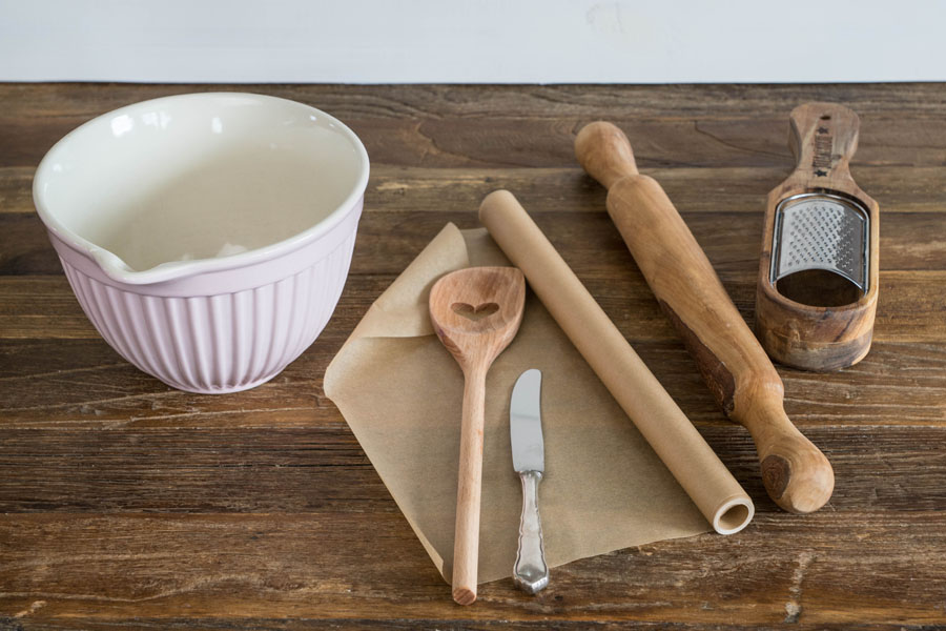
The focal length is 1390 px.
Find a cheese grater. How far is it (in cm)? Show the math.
Pixel: (819, 250)
Opposite edges: (813, 368), (825, 103)
Span in pixels = √((825 − 813)² + (368 − 103)²) = 265 px
Actual span ≈ 21.0 cm
Depth = focal length × actual span / span in pixels = 1390 × 21.0 / 265 = 110.2 cm
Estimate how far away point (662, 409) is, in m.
0.99
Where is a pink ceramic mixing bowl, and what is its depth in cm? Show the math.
Pixel: (207, 232)
Opposite edges: (46, 226), (352, 236)
Span in pixels = √((352 − 46)² + (236 − 226)²) = 306 px
Actual span ≈ 22.8 cm
Depth = focal length × actual span / span in pixels = 1390 × 22.8 / 306 = 103.6 cm
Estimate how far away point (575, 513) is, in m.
0.95
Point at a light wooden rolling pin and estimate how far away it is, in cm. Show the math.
Pixel: (706, 321)
Opposite edges: (590, 125), (820, 507)
Span in pixels = √((820 − 590)² + (507 − 125)²) = 446 px
Actual span ≈ 33.9 cm
Depth = focal length × actual span / span in pixels = 1390 × 33.9 / 446 = 105.7 cm
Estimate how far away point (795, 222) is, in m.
1.11
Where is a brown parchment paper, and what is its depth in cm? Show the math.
Pixel: (429, 410)
Opposite edges: (356, 328), (681, 536)
Span in pixels = √((681 − 356)² + (536 − 328)²) = 386 px
Actual span ≈ 28.1 cm
Depth = focal length × actual span / span in pixels = 1390 × 28.1 / 386 = 101.2 cm
